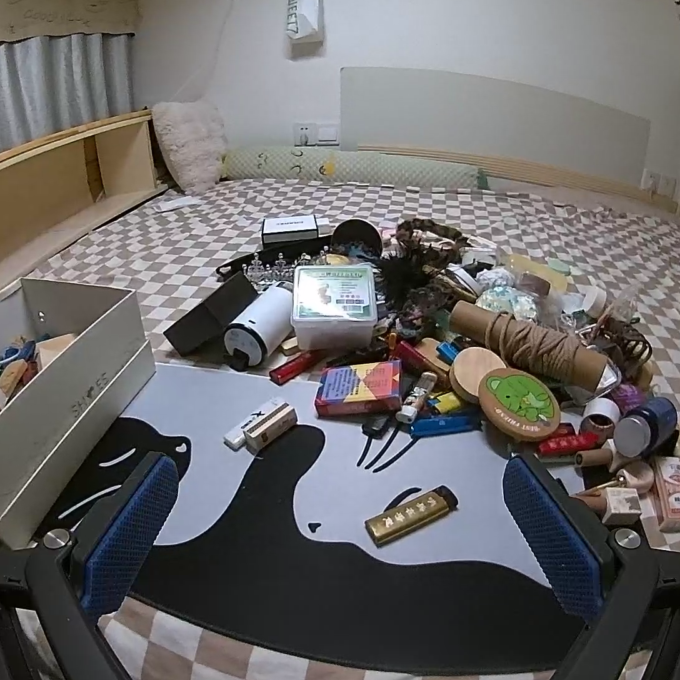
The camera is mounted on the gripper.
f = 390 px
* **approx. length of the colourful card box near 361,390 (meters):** 0.09
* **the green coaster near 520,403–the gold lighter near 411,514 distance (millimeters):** 166
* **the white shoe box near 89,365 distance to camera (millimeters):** 343
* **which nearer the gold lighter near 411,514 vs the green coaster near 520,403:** gold lighter
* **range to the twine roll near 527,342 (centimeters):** 40
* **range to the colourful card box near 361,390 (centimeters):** 39
